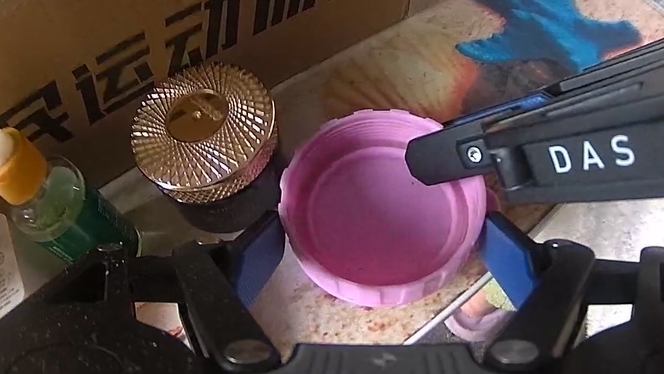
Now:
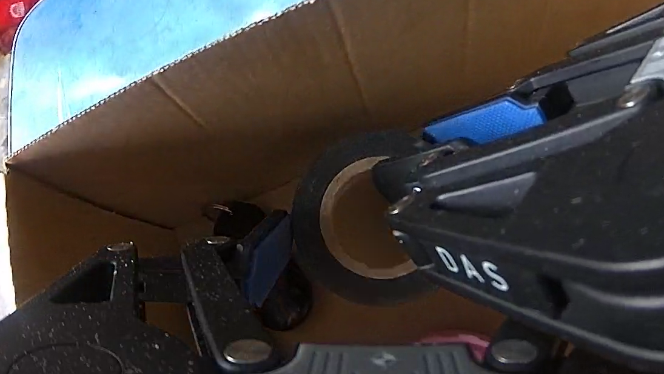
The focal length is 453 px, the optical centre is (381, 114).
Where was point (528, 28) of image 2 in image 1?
out of view
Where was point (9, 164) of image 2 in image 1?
out of view
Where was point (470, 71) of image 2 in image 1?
out of view
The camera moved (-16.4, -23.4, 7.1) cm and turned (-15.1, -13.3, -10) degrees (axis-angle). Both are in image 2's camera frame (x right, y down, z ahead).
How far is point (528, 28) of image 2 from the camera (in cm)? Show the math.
Same point in image 1: out of view, so can't triangulate
Depth ≈ 18.4 cm
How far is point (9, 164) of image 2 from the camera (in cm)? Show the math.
Same point in image 1: out of view, so can't triangulate
Depth ≈ 11.6 cm
